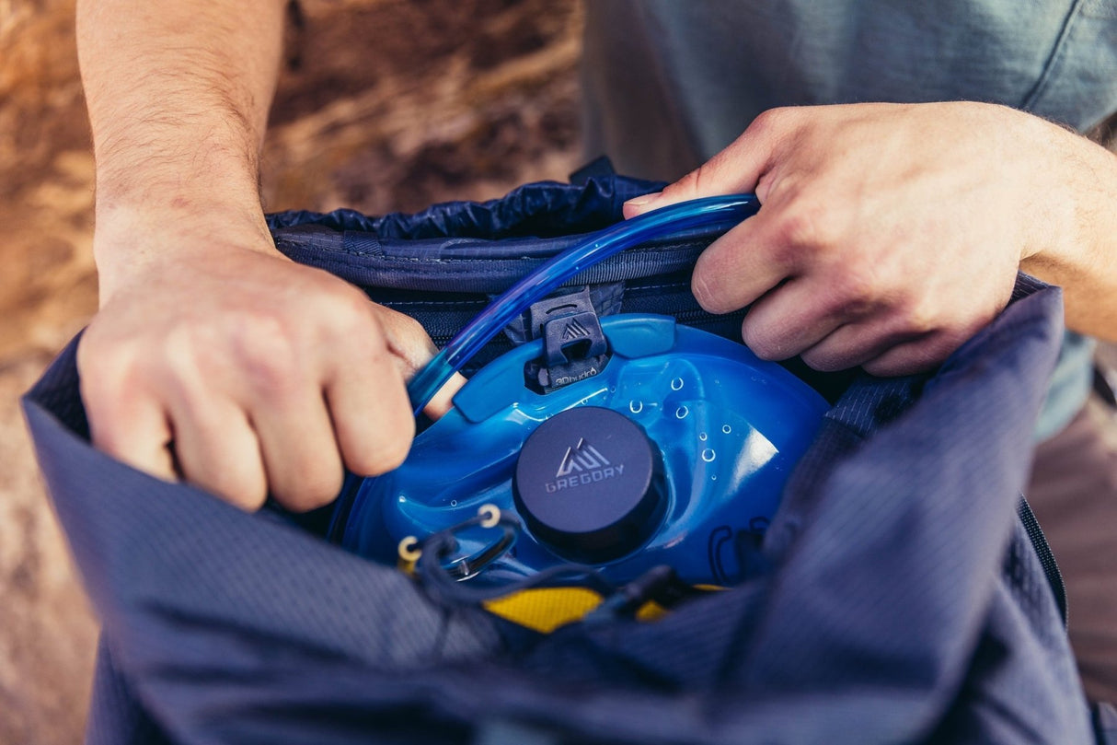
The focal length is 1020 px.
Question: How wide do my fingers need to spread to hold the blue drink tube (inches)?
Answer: roughly 0.4 inches

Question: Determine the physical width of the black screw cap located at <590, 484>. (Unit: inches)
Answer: roughly 2.4 inches

